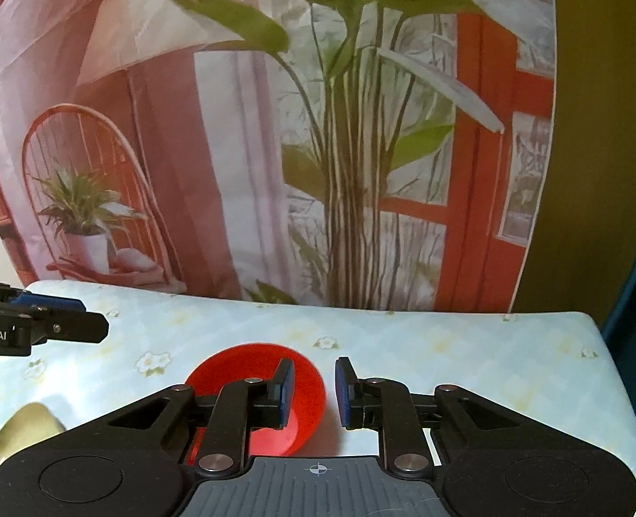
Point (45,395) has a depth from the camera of 28.1 cm.
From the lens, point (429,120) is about 30.7 cm away.
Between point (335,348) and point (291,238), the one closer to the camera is point (335,348).
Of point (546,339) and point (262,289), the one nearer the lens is point (546,339).
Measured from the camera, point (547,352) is 29.8 cm away.
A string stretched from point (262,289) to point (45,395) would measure 35.5 cm.
